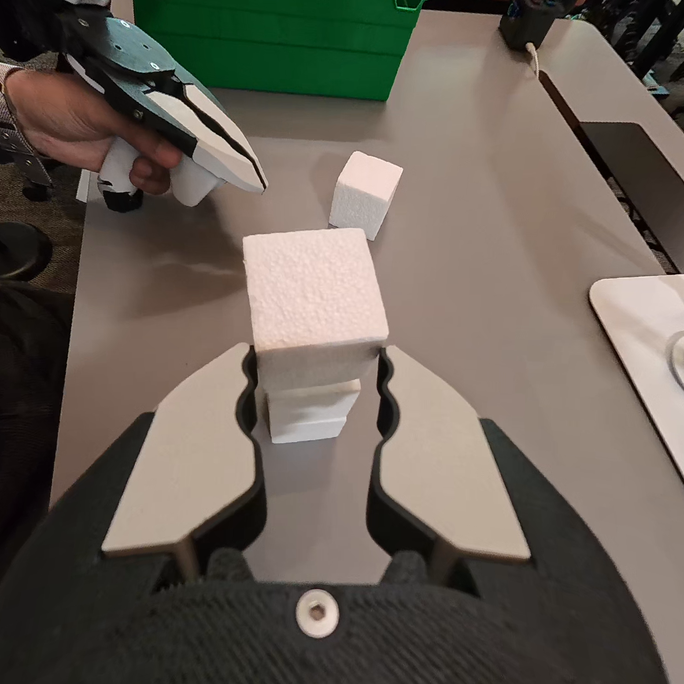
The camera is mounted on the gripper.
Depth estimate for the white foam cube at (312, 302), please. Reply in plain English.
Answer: Looking through the camera, the white foam cube at (312, 302) is about 12.9 cm away.
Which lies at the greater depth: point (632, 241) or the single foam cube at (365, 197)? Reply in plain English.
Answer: Of point (632, 241) and the single foam cube at (365, 197), the one sitting further away is point (632, 241).
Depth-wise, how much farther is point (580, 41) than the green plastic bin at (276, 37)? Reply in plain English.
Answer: The depth of point (580, 41) minus the depth of the green plastic bin at (276, 37) comes out to 24.5 cm.
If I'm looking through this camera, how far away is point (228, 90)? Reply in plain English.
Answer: The picture puts point (228, 90) at a depth of 43.8 cm.
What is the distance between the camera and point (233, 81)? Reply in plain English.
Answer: The z-distance from the camera to point (233, 81) is 43.1 cm.
